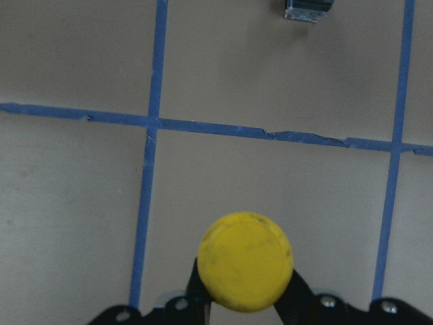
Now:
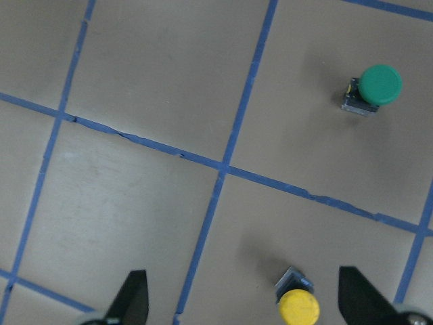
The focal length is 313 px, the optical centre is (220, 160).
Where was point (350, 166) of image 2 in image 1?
[307, 88]
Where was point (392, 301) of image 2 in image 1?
[380, 234]
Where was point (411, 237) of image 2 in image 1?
[386, 158]
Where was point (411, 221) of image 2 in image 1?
[384, 138]
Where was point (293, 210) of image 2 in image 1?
[252, 157]
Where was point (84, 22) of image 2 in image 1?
out of view
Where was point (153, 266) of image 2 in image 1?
[85, 276]
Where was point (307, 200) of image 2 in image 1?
[265, 140]
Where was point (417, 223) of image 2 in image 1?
[390, 140]
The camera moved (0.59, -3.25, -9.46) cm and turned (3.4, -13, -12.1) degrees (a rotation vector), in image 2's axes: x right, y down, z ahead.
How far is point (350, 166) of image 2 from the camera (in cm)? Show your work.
Match in image 1: (307, 88)
Lens distortion: small
With the camera's turn undone = (307, 88) rotated by (-3.4, 13, 12.1) degrees = (401, 130)
Shift in x = 401 - 350 = 51 px
Pixels from centre = 401 - 220 = 181 px
Depth = (focal length × move right - pixels from centre × move ahead) / shift = (313 × 0.59 - 181 × (-9.46)) / 51 = (184.67 - (-1712.26)) / 51 = 1896.93 / 51 = 37.2 cm
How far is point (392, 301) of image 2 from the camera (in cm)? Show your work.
Match in image 1: (380, 234)
Lens distortion: small
With the camera's turn undone = (380, 234) rotated by (-3.4, 13, 12.1) degrees = (461, 314)
Shift in x = 461 - 392 = 69 px
Pixels from centre = 461 - 220 = 241 px
Depth = (focal length × move right - pixels from centre × move ahead) / shift = (313 × 0.59 - 241 × (-9.46)) / 69 = (184.67 - (-2279.86)) / 69 = 2464.53 / 69 = 35.7 cm
